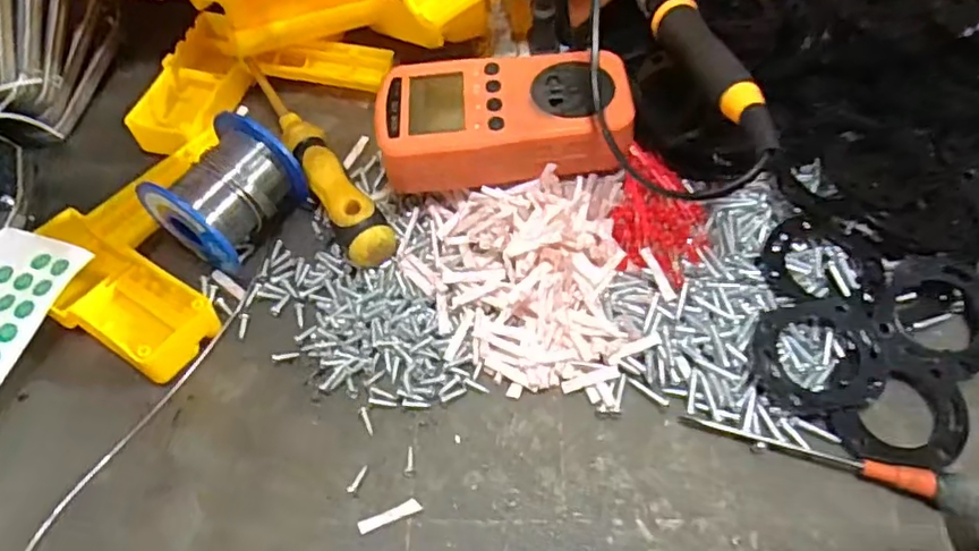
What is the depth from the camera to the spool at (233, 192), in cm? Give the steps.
Edges: (175, 238), (277, 136)
True size across the view ≈ 7.9 cm
Size in pixels = sqrt((277 - 175)^2 + (238 - 136)^2) = 144 px
Focal length ≈ 650 px
Depth = focal length * true size / size in pixels = 650 * 7.9 / 144 = 35.7 cm
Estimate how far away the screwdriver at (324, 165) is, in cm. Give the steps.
Edges: (252, 60), (369, 267)
True size across the view ≈ 13.8 cm
Size in pixels = sqrt((369 - 252)^2 + (267 - 60)^2) = 238 px
Depth = focal length * true size / size in pixels = 650 * 13.8 / 238 = 37.7 cm
